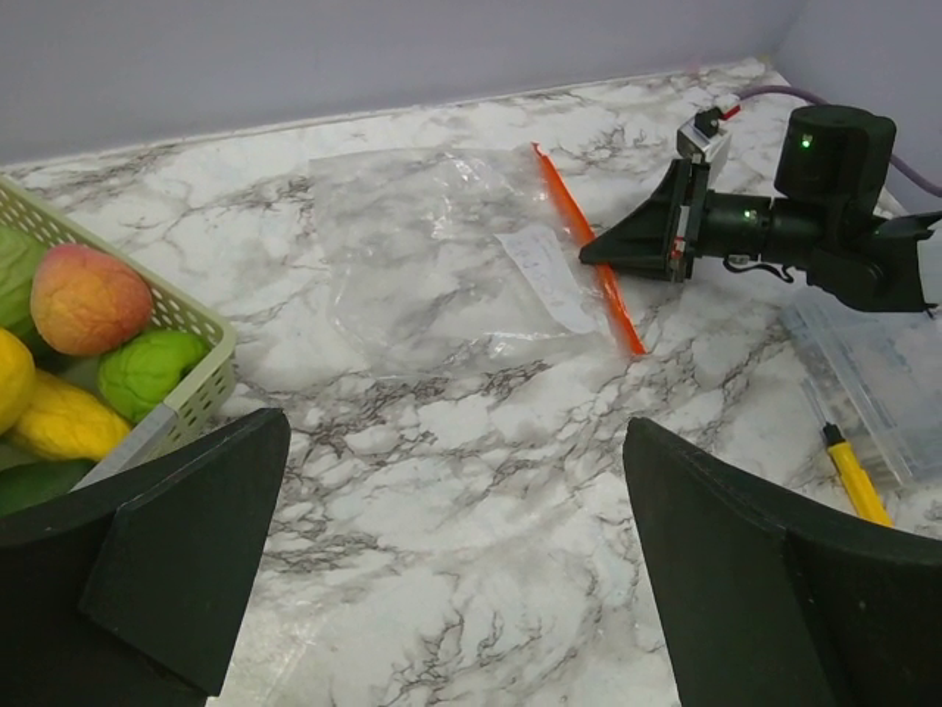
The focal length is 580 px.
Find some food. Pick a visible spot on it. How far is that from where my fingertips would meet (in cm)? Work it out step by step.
Where the fingertips would meet: pixel (450, 433), depth ≈ 14.9 cm
Food: pixel (89, 298), depth ≈ 33.6 cm
Forward = object depth - fingertip depth = 33.6 - 14.9 = 18.7 cm
Right of the fingertips ≈ -22.1 cm
Down from the fingertips ≈ -5.5 cm
Distance = sqrt(forward^2 + right^2 + down^2) = sqrt(18.7^2 + (-22.1)^2 + (-5.5)^2) = 29.5 cm
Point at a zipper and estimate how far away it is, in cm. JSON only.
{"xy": [582, 236], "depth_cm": 58.0}
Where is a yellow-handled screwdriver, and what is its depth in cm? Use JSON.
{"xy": [854, 479], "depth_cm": 49.4}
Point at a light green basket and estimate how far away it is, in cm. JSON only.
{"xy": [199, 332], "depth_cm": 39.2}
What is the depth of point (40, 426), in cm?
34.8
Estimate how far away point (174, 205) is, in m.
0.505
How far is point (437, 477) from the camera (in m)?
0.436
